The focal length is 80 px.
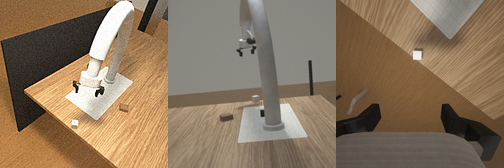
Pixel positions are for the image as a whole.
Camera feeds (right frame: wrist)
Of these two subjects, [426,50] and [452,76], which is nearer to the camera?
[426,50]

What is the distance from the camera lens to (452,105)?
1.349 m

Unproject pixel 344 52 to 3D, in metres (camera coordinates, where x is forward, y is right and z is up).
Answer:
(1.015, -0.988, 0.416)

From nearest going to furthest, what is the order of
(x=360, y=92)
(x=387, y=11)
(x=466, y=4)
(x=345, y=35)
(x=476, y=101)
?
1. (x=466, y=4)
2. (x=387, y=11)
3. (x=476, y=101)
4. (x=345, y=35)
5. (x=360, y=92)

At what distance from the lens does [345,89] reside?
52.41 inches

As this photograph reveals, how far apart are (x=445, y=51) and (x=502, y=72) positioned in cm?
28.3

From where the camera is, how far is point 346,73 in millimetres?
1176

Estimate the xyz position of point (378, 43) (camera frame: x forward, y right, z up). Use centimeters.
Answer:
(93.5, -50.7, 48.9)

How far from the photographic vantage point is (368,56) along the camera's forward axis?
3.355 feet

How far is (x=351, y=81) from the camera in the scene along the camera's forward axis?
4.075 ft

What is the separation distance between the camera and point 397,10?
271 mm

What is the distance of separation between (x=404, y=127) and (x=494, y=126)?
1867 mm

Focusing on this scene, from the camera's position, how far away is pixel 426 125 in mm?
1685

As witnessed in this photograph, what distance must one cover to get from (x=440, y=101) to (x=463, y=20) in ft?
3.919

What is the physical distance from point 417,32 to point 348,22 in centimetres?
106.0

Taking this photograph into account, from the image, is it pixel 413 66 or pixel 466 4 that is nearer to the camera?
pixel 466 4

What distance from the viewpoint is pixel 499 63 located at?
335mm

